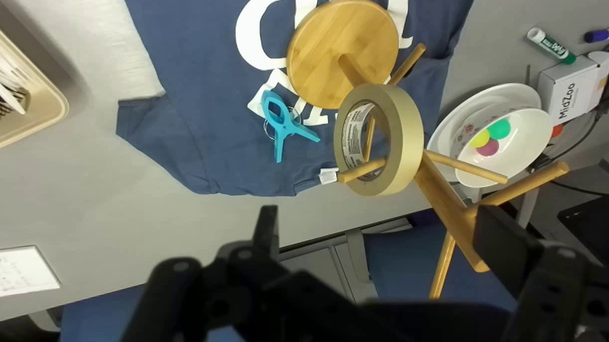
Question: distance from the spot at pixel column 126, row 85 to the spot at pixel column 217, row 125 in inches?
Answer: 5.2

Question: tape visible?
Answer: yes

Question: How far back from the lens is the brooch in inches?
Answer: can't see any brooch

